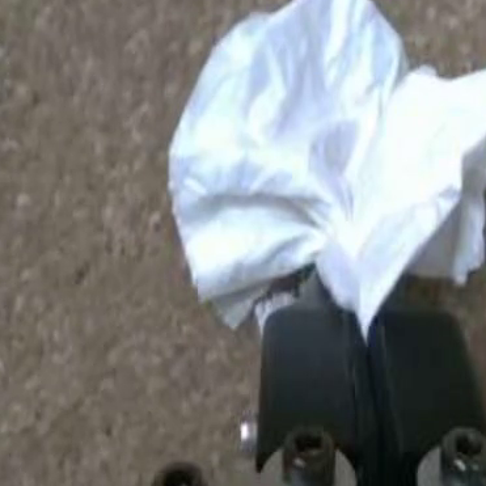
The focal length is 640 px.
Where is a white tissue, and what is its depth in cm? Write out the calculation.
Position in the image: (329, 159)
Edges: (193, 93), (482, 257)
Span in pixels = √((482 − 193)² + (257 − 93)²) = 332 px
Physical span ≈ 6.0 cm
Distance = focal length × physical span / span in pixels = 640 × 6.0 / 332 = 11.6 cm
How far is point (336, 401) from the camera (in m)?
0.103
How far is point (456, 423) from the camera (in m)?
0.099
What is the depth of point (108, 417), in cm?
11.6
